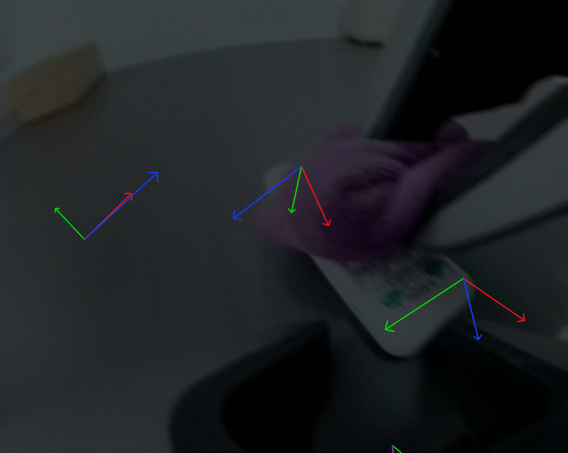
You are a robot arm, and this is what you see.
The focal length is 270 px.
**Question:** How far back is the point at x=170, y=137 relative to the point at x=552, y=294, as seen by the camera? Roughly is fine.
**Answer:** 7 in.

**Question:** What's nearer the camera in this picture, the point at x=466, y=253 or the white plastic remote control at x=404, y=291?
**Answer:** The white plastic remote control at x=404, y=291.

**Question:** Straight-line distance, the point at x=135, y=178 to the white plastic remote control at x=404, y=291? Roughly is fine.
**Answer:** 9 in.

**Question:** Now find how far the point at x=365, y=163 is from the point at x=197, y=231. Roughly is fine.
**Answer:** 5 in.

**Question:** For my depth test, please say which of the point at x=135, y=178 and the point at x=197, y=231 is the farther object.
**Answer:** The point at x=135, y=178.

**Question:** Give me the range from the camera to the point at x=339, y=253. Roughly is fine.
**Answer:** 3 in.

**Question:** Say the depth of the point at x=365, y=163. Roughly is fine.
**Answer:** 3 in.

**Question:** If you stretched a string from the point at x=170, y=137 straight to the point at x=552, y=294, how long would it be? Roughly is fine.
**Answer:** 13 in.

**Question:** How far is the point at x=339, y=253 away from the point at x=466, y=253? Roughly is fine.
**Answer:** 4 in.

